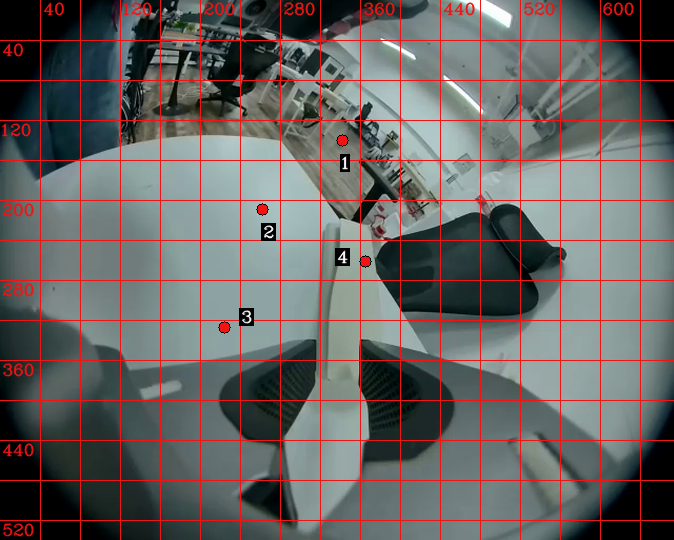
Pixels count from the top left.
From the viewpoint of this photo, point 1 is 297 cm away.
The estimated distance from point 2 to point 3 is 11 cm.
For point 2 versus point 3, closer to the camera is point 3.
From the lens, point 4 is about 17 cm away.
